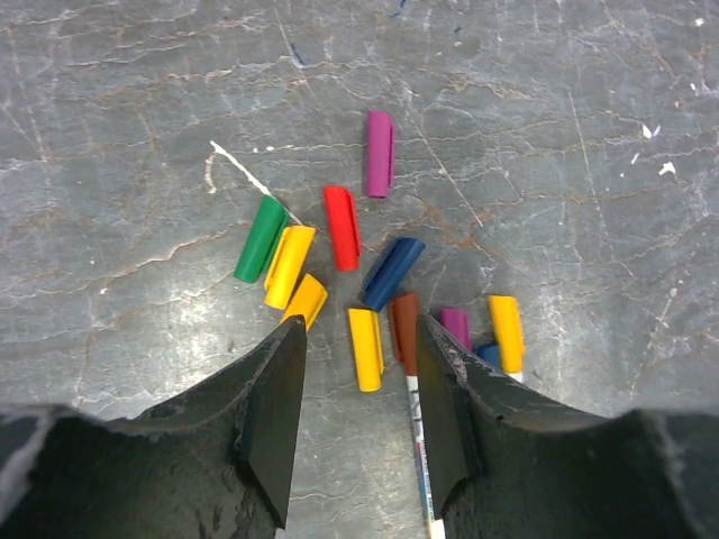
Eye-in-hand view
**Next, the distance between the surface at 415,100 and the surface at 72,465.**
22.4 cm.

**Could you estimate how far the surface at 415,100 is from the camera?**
22.8 cm.

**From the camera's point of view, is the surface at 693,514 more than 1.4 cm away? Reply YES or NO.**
YES.

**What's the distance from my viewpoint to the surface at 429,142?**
22.9 cm.

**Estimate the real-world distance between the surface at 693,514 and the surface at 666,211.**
27.7 cm.

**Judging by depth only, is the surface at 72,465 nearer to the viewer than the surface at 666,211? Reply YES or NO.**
YES.

